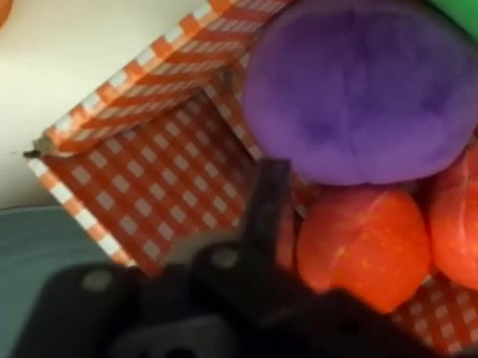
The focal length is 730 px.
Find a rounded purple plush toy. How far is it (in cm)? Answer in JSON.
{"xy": [365, 80], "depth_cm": 24.0}
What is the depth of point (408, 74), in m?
0.240
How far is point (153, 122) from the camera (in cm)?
26.9
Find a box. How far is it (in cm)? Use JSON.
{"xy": [145, 157], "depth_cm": 25.4}
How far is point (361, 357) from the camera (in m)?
0.086
